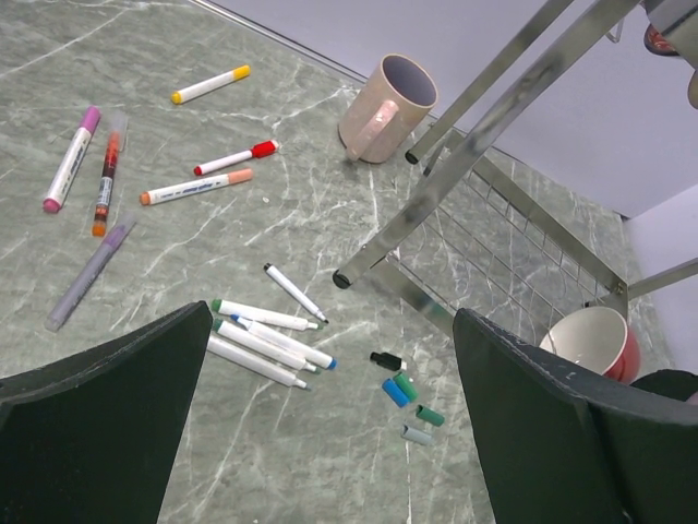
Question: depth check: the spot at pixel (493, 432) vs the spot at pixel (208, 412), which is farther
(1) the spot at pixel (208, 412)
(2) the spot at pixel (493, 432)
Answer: (1)

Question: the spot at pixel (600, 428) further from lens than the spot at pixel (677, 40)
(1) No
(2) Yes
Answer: (1)

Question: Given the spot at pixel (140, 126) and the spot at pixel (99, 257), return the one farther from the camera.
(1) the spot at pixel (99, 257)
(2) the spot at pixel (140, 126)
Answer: (2)

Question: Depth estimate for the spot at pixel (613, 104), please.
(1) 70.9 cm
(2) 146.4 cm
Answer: (1)

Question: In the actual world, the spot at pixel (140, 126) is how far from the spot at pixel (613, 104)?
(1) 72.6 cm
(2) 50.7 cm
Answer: (1)

